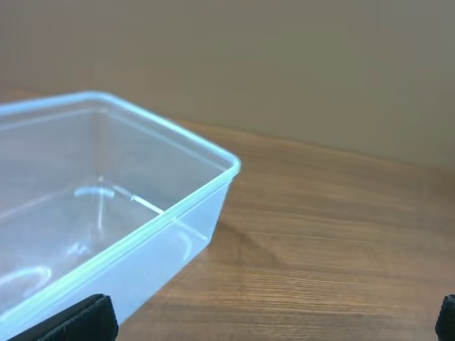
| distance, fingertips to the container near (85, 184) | 0.361 m. |
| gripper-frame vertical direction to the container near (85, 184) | Down. |
